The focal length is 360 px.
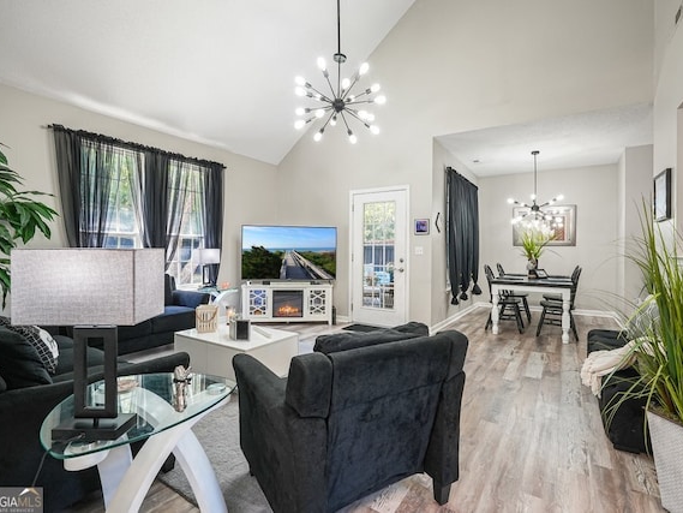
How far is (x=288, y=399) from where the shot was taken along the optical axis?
1.32 m

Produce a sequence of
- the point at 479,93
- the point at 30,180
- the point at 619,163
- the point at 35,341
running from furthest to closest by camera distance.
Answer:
the point at 619,163 > the point at 479,93 > the point at 30,180 > the point at 35,341

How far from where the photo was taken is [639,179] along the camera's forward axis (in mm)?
5274

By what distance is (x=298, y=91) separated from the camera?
11.5ft

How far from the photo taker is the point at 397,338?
1668 millimetres

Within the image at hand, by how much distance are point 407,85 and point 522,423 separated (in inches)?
179

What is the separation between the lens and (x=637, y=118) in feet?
13.7

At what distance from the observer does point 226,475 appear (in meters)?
1.94

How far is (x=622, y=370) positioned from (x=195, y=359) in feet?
10.5

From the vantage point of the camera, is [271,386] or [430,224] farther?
[430,224]

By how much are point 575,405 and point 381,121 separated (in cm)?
433

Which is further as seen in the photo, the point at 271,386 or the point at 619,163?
the point at 619,163

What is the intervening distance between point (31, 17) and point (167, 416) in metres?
3.95

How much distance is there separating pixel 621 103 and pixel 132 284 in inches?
195

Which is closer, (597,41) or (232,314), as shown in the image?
(232,314)

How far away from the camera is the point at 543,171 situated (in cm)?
678

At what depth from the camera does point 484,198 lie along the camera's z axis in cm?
740

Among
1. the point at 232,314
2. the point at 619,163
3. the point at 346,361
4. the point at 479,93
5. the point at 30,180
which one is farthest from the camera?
the point at 619,163

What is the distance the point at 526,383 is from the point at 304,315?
3351 mm

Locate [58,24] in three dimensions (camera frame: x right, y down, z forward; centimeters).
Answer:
(-262, -214, 342)

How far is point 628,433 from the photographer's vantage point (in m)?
2.12

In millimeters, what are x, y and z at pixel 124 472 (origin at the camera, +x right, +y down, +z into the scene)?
(-895, 892, 1521)

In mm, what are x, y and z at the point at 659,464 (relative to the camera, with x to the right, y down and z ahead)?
(1476, 963, 1644)
